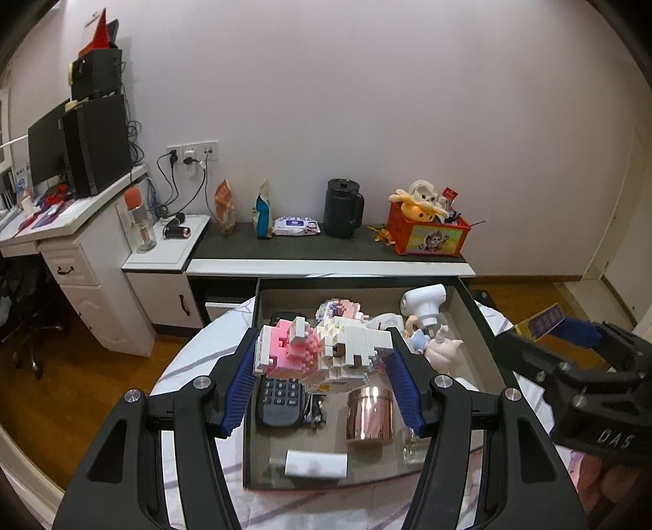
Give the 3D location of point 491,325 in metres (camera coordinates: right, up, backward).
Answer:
(0.272, -0.091, -0.323)

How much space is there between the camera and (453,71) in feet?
2.33

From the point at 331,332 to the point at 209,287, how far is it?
3.017 feet

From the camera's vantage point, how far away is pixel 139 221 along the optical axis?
77.2cm

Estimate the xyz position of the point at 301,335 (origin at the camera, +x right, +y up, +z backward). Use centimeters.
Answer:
(-0.6, -2.4, -8.6)

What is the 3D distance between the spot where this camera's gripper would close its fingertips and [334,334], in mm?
39

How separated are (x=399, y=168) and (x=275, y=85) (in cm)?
63.3

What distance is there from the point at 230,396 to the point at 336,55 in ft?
3.48

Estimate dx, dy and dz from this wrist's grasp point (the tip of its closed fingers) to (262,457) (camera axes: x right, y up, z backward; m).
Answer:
(-0.053, -0.143, -0.052)

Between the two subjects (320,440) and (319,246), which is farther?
(319,246)

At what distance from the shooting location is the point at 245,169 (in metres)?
0.98

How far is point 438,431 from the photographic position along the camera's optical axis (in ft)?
0.17

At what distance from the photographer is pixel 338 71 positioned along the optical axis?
742 millimetres

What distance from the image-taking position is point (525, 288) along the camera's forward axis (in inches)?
59.79

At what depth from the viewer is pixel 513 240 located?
1.29 m

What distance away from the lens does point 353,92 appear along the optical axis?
800 millimetres

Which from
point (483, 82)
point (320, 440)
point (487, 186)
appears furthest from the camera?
point (487, 186)

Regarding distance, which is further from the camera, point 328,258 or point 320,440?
point 328,258

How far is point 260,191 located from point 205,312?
1.819 feet

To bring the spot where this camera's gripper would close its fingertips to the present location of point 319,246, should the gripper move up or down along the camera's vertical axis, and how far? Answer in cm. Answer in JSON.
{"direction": "up", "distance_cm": 12.3}

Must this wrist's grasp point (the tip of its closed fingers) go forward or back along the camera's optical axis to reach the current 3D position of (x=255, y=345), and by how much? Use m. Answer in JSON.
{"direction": "back", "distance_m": 0.037}

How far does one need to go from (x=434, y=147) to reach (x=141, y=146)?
1337 mm

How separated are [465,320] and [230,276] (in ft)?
2.48

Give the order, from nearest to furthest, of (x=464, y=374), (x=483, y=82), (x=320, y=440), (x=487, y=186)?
1. (x=320, y=440)
2. (x=464, y=374)
3. (x=483, y=82)
4. (x=487, y=186)

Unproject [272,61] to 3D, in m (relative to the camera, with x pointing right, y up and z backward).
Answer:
(-0.177, 0.780, -0.700)

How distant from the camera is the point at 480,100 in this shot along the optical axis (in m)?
0.78

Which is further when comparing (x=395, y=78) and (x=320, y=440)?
(x=395, y=78)
